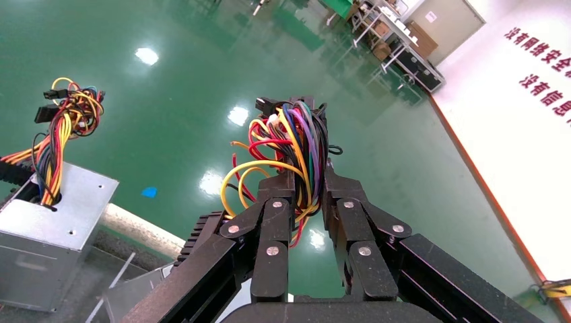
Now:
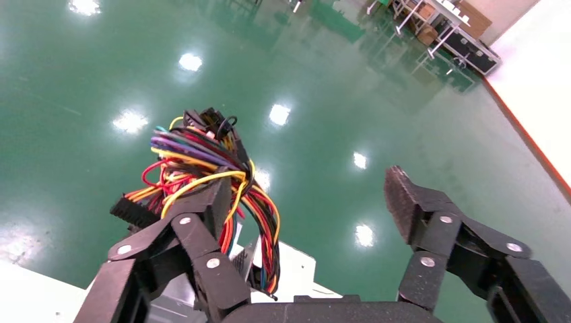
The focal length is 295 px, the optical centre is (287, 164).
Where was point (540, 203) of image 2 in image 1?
[470, 210]
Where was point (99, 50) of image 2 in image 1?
[40, 33]
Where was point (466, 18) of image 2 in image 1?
[415, 39]
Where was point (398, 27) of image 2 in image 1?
[355, 41]
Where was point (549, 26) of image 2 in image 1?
[484, 54]
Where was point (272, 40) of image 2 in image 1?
[231, 41]
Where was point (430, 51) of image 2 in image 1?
[383, 66]
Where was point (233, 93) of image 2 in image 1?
[186, 90]
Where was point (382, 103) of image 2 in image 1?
[335, 111]
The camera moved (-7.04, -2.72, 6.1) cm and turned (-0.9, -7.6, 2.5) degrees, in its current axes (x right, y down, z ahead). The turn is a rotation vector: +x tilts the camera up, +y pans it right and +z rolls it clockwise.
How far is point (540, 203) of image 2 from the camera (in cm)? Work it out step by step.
In image 1: (470, 210)
Lens distortion: small
Without the rotation = (470, 210) rotated by (0.9, 7.6, -2.5) degrees = (531, 200)
Disparity in x = 531 − 540 = -9 px, too small to triangulate
Estimated depth ≈ 385.0 cm
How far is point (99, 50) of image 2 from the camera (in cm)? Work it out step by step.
In image 1: (40, 33)
Lens distortion: small
Without the rotation = (40, 33) rotated by (0.9, 7.6, -2.5) degrees = (94, 49)
Disparity in x = 94 − 99 = -5 px, too small to triangulate
Estimated depth ≈ 164.9 cm
